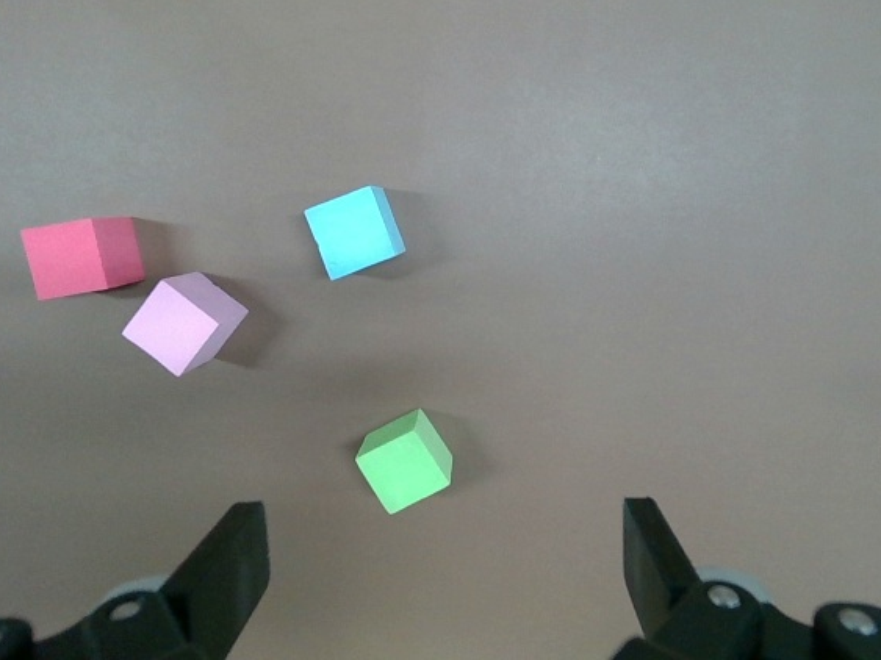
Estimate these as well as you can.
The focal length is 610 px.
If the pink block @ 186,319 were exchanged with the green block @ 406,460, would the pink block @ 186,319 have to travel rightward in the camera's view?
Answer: yes
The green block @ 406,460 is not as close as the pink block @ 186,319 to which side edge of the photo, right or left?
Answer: left
